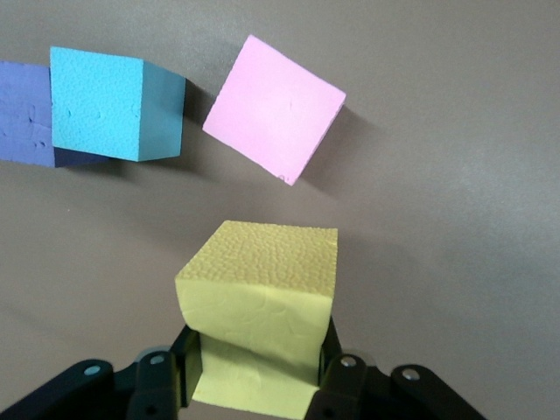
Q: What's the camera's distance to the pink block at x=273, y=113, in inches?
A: 7.6 in
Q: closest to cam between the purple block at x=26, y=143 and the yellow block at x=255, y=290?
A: the yellow block
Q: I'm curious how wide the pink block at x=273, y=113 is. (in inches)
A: 2.5 in
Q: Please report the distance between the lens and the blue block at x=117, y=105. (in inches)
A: 7.9 in
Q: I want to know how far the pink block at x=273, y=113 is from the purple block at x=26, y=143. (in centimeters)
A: 16.3 cm
